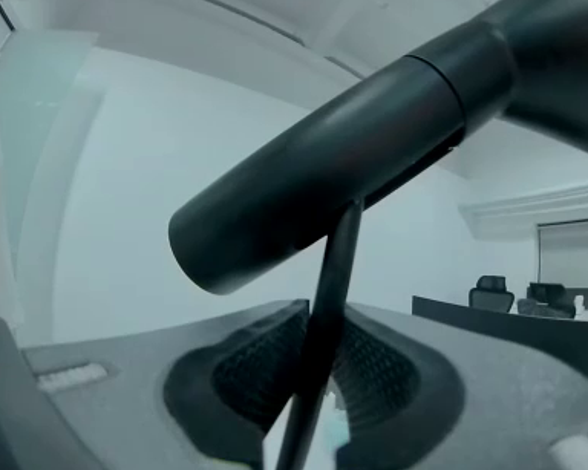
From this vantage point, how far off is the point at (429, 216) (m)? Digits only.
2.353
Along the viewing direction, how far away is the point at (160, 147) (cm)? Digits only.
140.5
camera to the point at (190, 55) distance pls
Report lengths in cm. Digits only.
150.6
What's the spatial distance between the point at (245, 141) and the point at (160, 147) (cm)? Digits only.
62.2
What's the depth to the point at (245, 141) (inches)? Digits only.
65.0
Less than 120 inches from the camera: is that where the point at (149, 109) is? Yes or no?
yes
